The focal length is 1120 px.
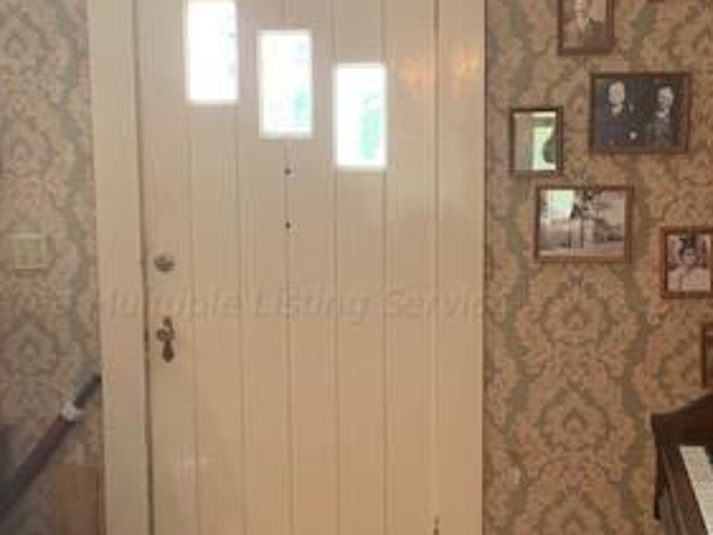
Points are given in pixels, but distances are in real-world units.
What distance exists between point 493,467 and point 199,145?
4.16ft

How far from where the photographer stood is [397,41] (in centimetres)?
316

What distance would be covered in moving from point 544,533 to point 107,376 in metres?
1.38

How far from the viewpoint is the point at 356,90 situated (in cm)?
320

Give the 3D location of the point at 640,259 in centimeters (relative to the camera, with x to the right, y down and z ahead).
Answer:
(79, -2, 310)

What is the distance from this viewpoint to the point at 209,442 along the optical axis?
3.38 m

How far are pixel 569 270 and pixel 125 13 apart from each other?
1.47 meters

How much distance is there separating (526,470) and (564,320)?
0.45m

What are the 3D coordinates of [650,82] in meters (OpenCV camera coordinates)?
(0.80, -0.50, 3.05)

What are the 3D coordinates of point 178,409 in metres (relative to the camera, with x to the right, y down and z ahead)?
(-0.53, 0.43, 3.39)

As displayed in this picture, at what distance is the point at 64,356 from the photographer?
3453 millimetres

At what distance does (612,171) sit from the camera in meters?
3.09

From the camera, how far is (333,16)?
3.19 meters

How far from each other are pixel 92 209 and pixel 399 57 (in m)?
1.02

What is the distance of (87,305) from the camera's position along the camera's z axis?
3413mm

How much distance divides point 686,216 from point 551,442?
74cm

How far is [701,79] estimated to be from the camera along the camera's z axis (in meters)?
3.04

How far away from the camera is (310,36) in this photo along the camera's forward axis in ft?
10.5
